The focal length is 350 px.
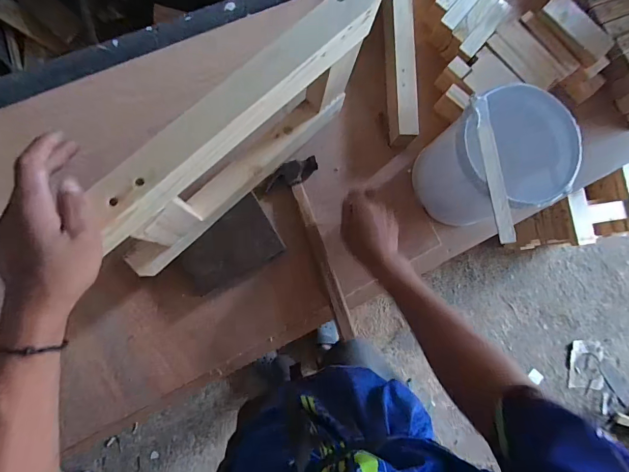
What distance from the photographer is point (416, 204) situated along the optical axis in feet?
2.167

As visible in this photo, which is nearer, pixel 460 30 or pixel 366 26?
pixel 366 26

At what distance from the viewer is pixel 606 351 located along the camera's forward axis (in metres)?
1.483

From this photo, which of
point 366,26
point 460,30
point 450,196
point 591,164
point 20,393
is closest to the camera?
point 20,393

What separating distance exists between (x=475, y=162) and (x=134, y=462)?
1.550m

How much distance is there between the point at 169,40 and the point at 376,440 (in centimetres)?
78.2

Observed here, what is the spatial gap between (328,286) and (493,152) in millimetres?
326

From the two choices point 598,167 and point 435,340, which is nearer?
point 435,340

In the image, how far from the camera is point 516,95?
52.8 centimetres

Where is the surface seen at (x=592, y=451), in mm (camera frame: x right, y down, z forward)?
(219, 170, 274)

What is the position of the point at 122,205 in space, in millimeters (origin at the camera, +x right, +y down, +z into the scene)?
(-177, -28, 322)

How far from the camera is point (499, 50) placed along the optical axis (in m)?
0.670

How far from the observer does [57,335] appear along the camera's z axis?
0.280 m

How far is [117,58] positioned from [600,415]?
207.7cm

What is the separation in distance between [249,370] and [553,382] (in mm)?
1269

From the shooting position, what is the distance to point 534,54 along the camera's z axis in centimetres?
68.2

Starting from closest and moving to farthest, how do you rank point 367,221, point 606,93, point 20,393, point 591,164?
point 20,393, point 367,221, point 606,93, point 591,164

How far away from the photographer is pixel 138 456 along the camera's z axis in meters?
1.310

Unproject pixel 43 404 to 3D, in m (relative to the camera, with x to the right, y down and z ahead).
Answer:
(-0.210, 0.130, 0.269)

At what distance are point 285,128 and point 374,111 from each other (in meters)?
0.223

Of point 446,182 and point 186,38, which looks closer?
point 446,182

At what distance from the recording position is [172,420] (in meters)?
1.321

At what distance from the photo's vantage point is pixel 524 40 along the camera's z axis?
2.235ft
